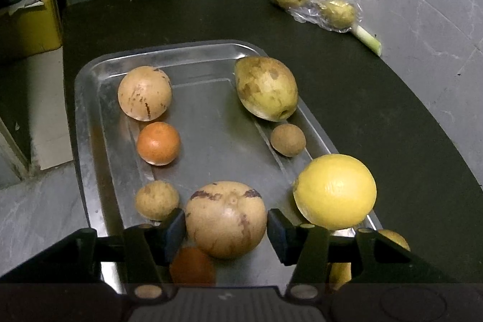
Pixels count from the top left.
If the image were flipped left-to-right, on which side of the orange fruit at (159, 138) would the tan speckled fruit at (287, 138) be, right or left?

Left.

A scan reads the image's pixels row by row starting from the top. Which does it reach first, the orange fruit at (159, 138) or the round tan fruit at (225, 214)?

The orange fruit.

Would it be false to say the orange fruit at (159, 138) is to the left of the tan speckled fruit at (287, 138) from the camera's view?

No.

